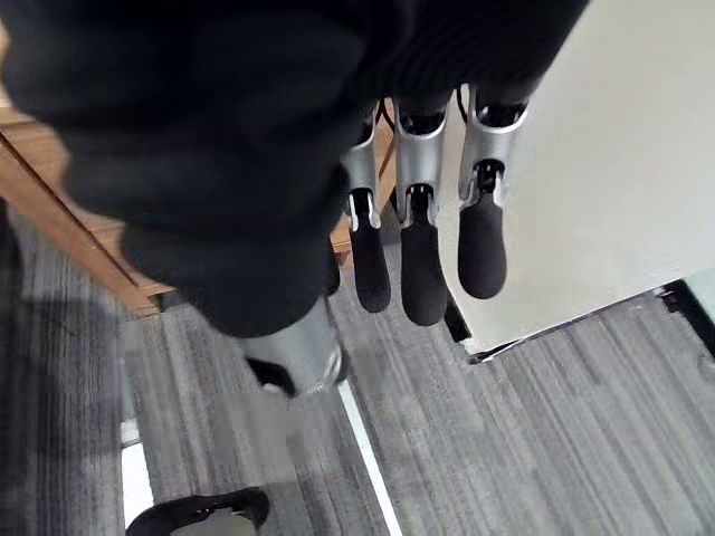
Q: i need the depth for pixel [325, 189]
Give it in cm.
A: 9.3cm
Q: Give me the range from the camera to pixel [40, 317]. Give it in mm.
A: 729mm
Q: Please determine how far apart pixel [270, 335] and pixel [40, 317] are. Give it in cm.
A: 84.7cm
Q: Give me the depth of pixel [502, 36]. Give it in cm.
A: 7.6cm
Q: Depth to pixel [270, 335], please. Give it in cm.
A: 12.7cm
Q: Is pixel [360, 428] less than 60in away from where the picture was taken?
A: Yes
